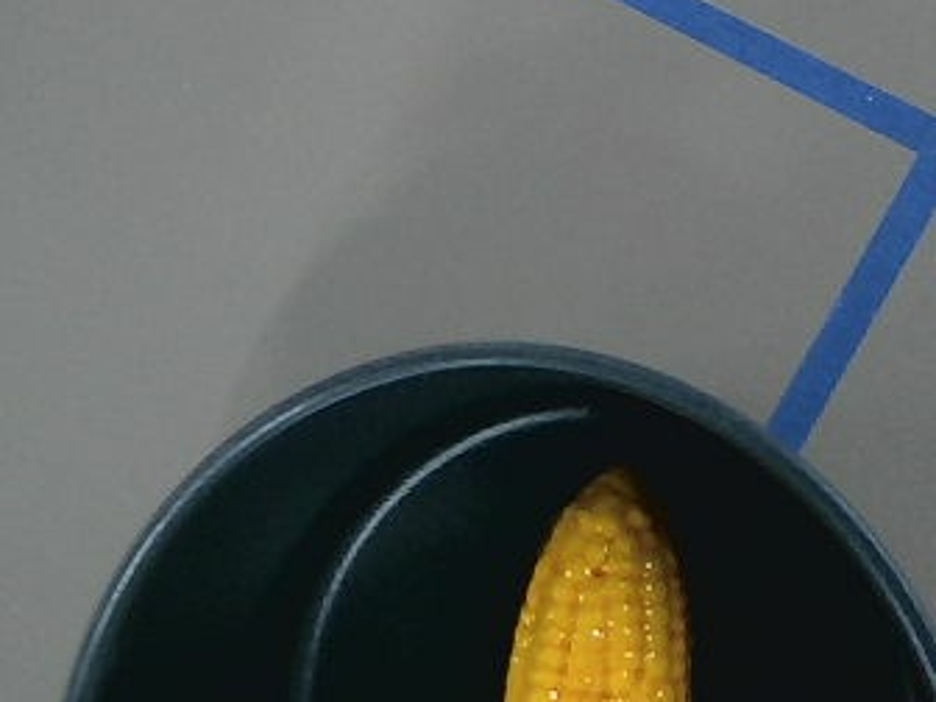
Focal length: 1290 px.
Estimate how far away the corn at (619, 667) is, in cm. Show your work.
Actual size ≈ 3.8 cm
Edges: (511, 666), (686, 669)
Size in the image = √((686 − 511)² + (669 − 666)²) = 175 px
Distance = focal length × actual size ÷ size in the image = 1290 × 3.8 ÷ 175 = 28.0 cm
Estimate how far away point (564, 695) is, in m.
0.268
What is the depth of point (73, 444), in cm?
34.9
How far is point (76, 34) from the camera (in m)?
0.371
